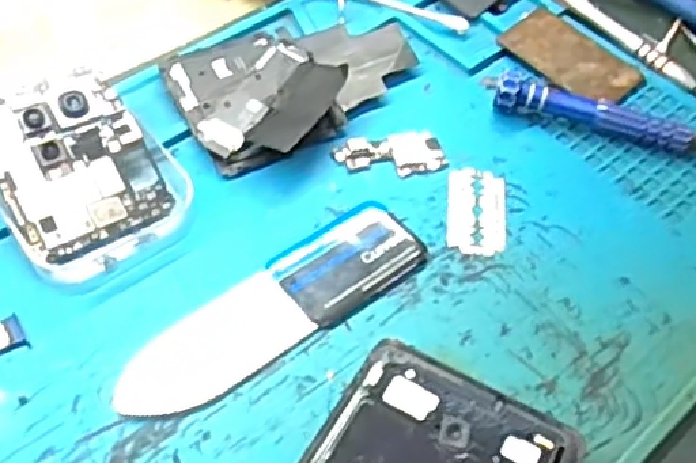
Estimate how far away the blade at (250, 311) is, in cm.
28.9
